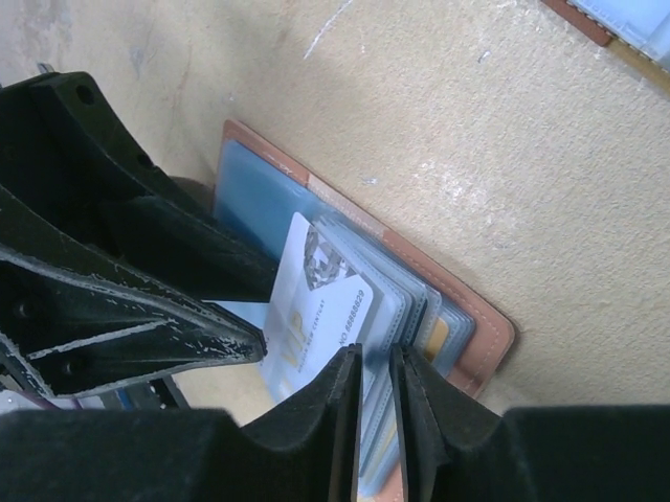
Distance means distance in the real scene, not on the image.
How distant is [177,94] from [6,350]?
148 millimetres

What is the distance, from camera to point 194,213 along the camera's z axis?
0.20 metres

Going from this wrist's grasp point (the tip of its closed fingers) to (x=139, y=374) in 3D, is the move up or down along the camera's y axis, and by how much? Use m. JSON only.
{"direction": "down", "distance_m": 0.019}

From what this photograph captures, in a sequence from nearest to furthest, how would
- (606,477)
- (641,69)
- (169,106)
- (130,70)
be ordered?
(606,477), (641,69), (169,106), (130,70)

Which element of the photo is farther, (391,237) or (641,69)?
(391,237)

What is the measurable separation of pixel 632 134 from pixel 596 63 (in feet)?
0.07

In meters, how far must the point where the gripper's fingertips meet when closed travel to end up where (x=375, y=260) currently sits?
0.03

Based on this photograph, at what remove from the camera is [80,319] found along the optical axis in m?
0.17

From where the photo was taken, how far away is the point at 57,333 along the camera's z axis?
6.90 inches

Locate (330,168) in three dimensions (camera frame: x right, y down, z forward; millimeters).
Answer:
(-1, -32, 181)

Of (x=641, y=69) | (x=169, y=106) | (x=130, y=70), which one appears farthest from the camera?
(x=130, y=70)

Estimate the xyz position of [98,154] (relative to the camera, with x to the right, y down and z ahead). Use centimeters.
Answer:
(-9.0, -3.7, 18.7)

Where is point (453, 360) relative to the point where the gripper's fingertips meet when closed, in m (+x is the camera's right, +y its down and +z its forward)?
(0.025, 0.009, 0.002)

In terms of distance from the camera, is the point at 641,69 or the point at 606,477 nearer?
the point at 606,477

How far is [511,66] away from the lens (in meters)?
0.12

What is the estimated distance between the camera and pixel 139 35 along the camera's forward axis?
269 millimetres

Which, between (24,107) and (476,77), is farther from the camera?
(24,107)

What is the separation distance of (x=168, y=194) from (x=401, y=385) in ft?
0.43

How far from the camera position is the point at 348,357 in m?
0.12

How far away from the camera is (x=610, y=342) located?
116 millimetres

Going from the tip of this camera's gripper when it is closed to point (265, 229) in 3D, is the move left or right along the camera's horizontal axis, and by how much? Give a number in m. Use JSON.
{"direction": "left", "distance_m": 0.045}

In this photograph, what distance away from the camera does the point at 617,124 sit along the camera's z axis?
0.10m

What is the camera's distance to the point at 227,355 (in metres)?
0.17

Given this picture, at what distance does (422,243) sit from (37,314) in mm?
139

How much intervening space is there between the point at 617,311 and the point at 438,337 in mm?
54

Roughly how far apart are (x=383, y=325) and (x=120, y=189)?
12.2cm

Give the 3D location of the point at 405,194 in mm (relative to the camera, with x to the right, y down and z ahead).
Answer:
(25, -20, 157)
